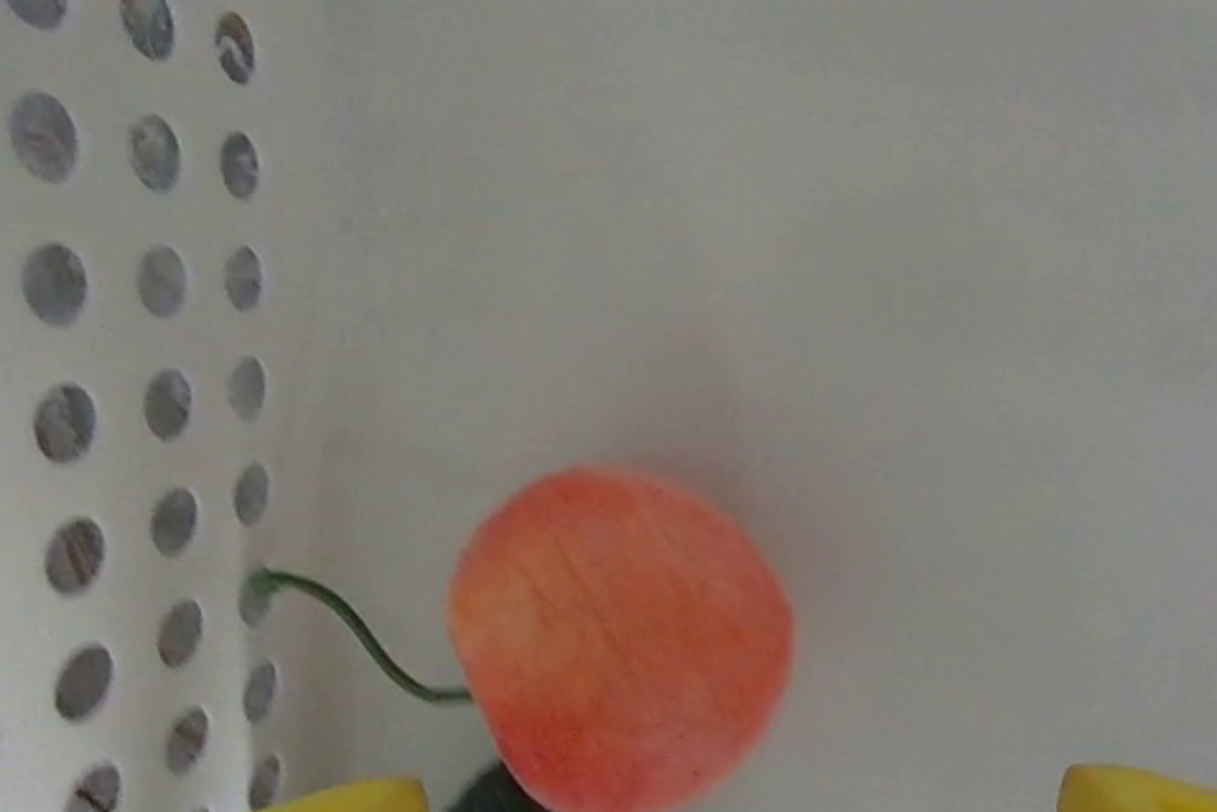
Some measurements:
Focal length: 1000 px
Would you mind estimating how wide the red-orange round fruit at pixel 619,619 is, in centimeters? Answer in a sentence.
The red-orange round fruit at pixel 619,619 is roughly 3.9 cm across.

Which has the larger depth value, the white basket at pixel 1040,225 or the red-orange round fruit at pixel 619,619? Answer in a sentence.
Depth comparison of the white basket at pixel 1040,225 and the red-orange round fruit at pixel 619,619: the farther is the white basket.

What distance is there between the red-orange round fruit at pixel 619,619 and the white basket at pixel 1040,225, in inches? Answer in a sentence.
Measured point to point, the red-orange round fruit at pixel 619,619 and the white basket at pixel 1040,225 are 3.1 in apart.

